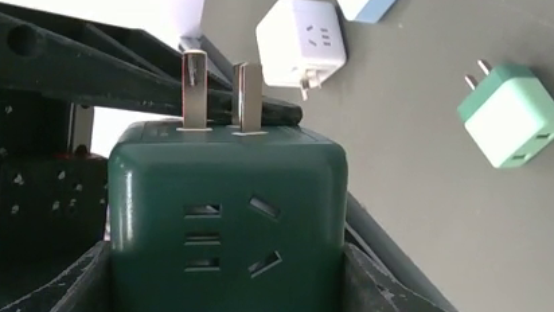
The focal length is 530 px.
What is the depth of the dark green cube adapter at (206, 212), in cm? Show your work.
True size ~ 5.4 cm
Endpoints: (112, 212), (344, 212)
Apparent size = 344 - 112 = 232 px
Distance = focal length * true size / apparent size = 530 * 5.4 / 232 = 12.3 cm
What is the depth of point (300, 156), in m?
0.120
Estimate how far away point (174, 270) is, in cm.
12.0
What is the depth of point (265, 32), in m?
0.464
